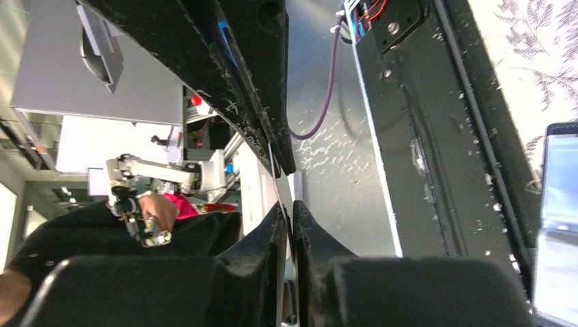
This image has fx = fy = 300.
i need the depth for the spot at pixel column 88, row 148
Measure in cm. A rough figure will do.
270 centimeters
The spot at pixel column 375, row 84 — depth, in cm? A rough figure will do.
40 centimeters
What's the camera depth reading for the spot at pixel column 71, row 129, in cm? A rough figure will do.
262 centimeters
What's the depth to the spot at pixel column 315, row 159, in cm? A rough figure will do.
53 centimeters
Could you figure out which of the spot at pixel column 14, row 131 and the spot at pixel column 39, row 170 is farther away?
The spot at pixel column 39, row 170
